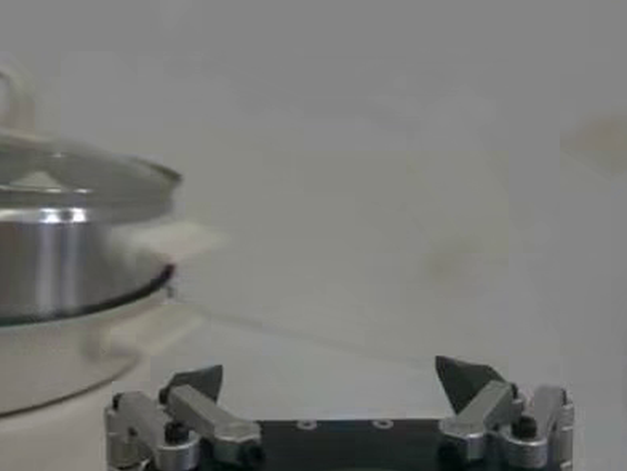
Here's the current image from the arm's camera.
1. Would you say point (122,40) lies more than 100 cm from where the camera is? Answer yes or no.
No.
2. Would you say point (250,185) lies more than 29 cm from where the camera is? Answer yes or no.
Yes.
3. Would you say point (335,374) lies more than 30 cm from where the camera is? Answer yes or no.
Yes.
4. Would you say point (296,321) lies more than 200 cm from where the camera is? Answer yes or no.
No.
